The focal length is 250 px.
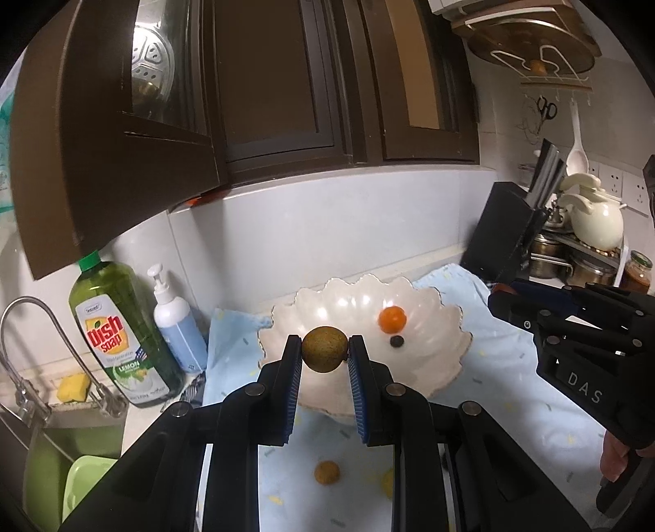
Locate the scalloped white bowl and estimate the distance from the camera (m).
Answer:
(446,356), 0.287 m

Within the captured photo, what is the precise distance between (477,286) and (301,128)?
1.633ft

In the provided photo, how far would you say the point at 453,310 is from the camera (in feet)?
1.08

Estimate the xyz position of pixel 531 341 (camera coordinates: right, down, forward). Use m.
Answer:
(0.339, 0.103, 0.300)

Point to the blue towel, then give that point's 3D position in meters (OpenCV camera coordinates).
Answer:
(512, 393), at (0.249, 0.153, 0.240)

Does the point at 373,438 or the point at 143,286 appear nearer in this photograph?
the point at 373,438

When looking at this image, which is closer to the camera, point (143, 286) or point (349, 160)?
point (143, 286)

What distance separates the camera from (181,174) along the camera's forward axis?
186mm

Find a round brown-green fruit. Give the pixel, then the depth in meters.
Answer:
[324, 349], 0.109 meters

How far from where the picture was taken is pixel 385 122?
44.0 centimetres

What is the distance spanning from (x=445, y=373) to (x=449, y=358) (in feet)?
0.10

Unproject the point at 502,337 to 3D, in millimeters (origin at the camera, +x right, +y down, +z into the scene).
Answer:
(296, 98, 334)

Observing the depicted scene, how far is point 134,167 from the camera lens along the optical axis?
0.11 metres

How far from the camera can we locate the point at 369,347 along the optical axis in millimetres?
370

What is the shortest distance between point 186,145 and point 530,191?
522mm

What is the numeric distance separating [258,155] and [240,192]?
0.17m

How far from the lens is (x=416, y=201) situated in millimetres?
466

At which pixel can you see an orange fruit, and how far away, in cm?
(392, 319), 37.8 cm

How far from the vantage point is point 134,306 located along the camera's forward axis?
10.04 inches

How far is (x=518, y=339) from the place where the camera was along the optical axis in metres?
0.32

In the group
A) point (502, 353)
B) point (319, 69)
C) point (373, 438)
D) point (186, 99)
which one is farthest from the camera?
point (319, 69)
